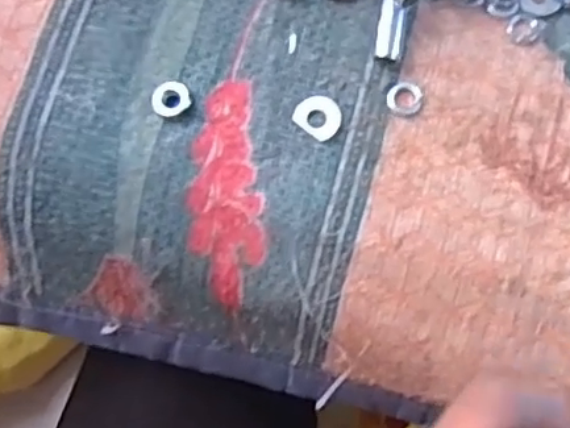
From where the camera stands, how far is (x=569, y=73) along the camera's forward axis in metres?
0.29

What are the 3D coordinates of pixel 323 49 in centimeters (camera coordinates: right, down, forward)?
(1.6, -6.7, 29.8)

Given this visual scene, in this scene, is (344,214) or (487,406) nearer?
(487,406)

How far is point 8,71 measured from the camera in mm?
298

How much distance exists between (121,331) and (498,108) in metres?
0.19

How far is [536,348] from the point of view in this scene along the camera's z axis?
11.40 inches

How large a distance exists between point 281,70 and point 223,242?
2.82 inches

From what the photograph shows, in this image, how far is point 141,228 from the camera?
0.30 metres

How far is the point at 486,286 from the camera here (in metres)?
0.28

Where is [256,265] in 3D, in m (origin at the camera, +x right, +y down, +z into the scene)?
(-0.010, 0.019, 0.299)

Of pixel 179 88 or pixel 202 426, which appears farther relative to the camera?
pixel 202 426

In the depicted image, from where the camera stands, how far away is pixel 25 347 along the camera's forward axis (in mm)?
724

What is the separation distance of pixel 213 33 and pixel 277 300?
0.361 feet

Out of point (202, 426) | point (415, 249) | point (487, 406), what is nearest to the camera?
point (487, 406)

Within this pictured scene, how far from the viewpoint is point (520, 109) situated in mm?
291

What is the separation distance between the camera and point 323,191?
0.29 metres

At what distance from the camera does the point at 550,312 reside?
11.11 inches

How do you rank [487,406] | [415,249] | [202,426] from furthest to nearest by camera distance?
[202,426], [415,249], [487,406]

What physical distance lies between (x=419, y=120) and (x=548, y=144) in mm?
53

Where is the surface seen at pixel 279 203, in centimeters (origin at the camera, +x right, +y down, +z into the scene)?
(-0.1, -0.5, 29.1)

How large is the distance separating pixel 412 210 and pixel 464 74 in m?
0.06

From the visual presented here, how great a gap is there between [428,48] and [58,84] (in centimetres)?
14.6
